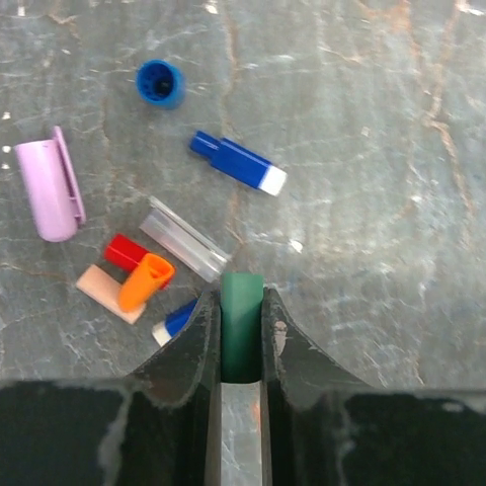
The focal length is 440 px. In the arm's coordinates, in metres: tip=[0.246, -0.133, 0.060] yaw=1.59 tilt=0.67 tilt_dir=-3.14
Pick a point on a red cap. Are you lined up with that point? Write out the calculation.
Red cap: at (124, 252)
Going straight down, the gripper lands at: (242, 260)
Gap right in the picture: about -0.051 m
Gap up in the picture: about 0.006 m
Picture right, in the arm's axes = (cos(yaw), sin(yaw)) = (cos(1.59), sin(1.59)) = (-0.019, 1.000)
Picture up, in the arm's axes = (-sin(yaw), cos(yaw)) = (-1.000, -0.019)
Move = gap right * picture right + gap up * picture up = -0.051 * (-0.019, 1.000) + 0.006 * (-1.000, -0.019) = (-0.005, -0.051) m
Goal = tip + move = (0.246, -0.133) + (-0.005, -0.051) = (0.241, -0.184) m
Distance to move = sqrt((-0.005)^2 + (-0.051)^2) = 0.051 m
Lined up (within 0.02 m)? 0.051 >= 0.02, so no
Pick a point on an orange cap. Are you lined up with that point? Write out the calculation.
Orange cap: at (154, 272)
Going straight down, the gripper lands at: (242, 260)
Gap right in the picture: about -0.036 m
Gap up in the picture: about 0.000 m
Picture right, in the arm's axes = (cos(yaw), sin(yaw)) = (cos(1.59), sin(1.59)) = (-0.019, 1.000)
Picture up, in the arm's axes = (-sin(yaw), cos(yaw)) = (-1.000, -0.019)
Move = gap right * picture right + gap up * picture up = -0.036 * (-0.019, 1.000) + 0.000 * (-1.000, -0.019) = (0.001, -0.036) m
Goal = tip + move = (0.246, -0.133) + (0.001, -0.036) = (0.247, -0.169) m
Distance to move = sqrt(0.001^2 + (-0.036)^2) = 0.036 m
Lined up (within 0.02 m)? 0.036 >= 0.02, so no
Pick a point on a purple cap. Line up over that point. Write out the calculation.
Purple cap: at (44, 156)
Going straight down, the gripper lands at: (242, 260)
Gap right in the picture: about -0.075 m
Gap up in the picture: about 0.047 m
Picture right, in the arm's axes = (cos(yaw), sin(yaw)) = (cos(1.59), sin(1.59)) = (-0.019, 1.000)
Picture up, in the arm's axes = (-sin(yaw), cos(yaw)) = (-1.000, -0.019)
Move = gap right * picture right + gap up * picture up = -0.075 * (-0.019, 1.000) + 0.047 * (-1.000, -0.019) = (-0.046, -0.076) m
Goal = tip + move = (0.246, -0.133) + (-0.046, -0.076) = (0.200, -0.209) m
Distance to move = sqrt((-0.046)^2 + (-0.076)^2) = 0.089 m
Lined up to begin with (within 0.02 m)? 0.089 >= 0.02, so no
